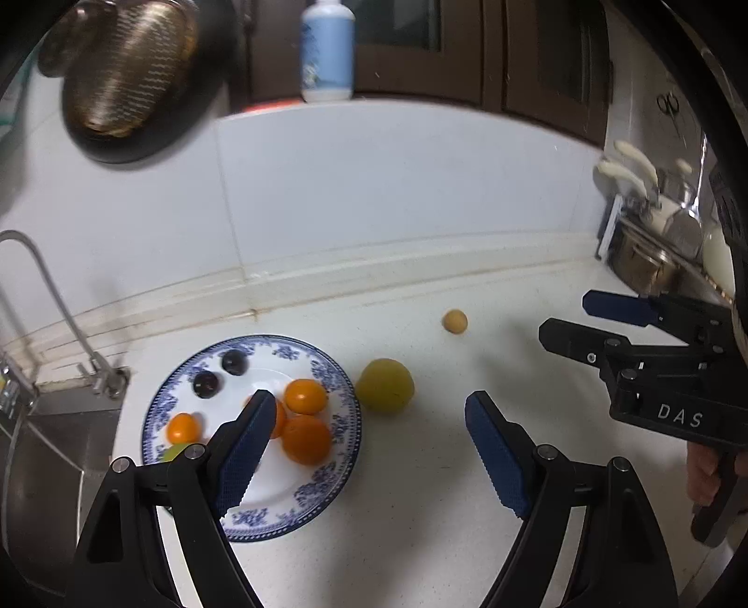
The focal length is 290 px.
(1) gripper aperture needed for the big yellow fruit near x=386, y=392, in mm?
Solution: 47 mm
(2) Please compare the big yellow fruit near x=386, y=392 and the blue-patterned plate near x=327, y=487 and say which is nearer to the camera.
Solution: the blue-patterned plate
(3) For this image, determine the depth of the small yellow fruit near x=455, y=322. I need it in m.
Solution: 0.316 m
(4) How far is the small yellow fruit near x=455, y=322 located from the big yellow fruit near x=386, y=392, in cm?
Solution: 13.6 cm
